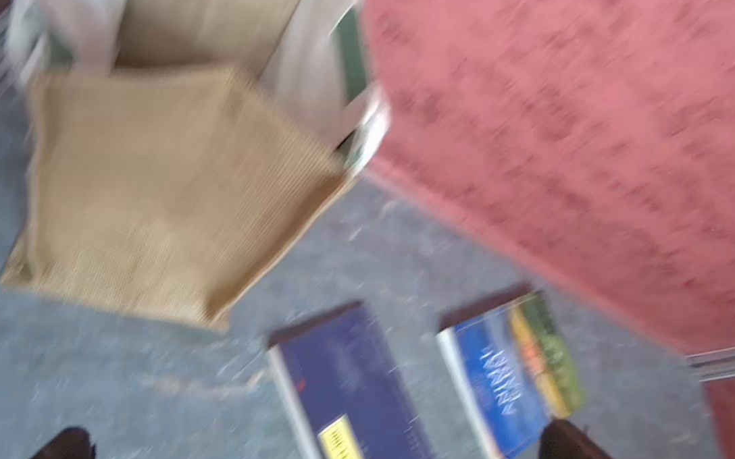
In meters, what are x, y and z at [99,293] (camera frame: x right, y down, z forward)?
(-0.220, 0.049, 0.354)

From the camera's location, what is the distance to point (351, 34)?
1.032ft

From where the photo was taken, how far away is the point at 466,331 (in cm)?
57.7

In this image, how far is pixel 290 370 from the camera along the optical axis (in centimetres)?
43.0

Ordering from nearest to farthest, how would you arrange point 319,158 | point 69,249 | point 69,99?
point 69,99, point 319,158, point 69,249

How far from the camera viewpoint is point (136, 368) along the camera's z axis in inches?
14.22

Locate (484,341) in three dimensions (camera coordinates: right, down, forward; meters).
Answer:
(0.139, 0.126, 0.594)

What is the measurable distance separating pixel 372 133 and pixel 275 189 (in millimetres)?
68

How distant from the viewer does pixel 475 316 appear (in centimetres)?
59.5

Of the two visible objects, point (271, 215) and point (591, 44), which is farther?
point (591, 44)

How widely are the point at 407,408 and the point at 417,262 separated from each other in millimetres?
168

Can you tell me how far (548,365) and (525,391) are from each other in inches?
2.53

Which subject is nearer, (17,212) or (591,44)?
(17,212)

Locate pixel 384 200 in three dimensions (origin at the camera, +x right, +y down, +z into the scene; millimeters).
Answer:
(18, -37, 607)

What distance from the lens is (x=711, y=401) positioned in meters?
0.911

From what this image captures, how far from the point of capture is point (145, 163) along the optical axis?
246 mm

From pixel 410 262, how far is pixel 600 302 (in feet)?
1.302

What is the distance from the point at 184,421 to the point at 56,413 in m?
0.095

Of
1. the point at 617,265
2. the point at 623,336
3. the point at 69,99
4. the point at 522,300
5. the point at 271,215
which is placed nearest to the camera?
the point at 69,99

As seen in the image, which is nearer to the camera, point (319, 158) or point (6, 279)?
point (319, 158)

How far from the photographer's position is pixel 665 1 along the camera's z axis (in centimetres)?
41.8

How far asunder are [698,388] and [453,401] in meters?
0.578

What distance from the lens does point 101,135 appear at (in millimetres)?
218
